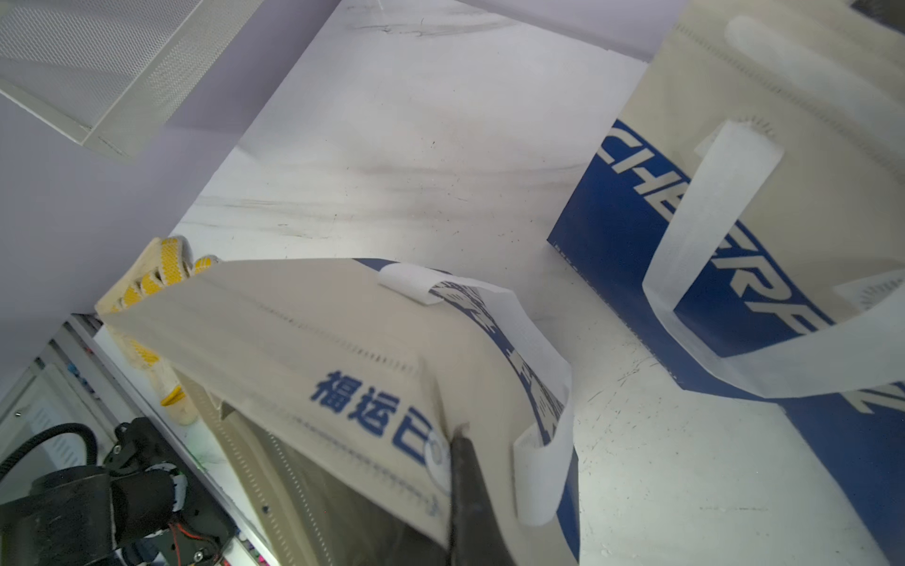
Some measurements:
To line up with the bag at pixel (356, 360), the gripper must shift left.
Aiming the end effector at the bag at pixel (356, 360) requires, in the camera image, a move up.
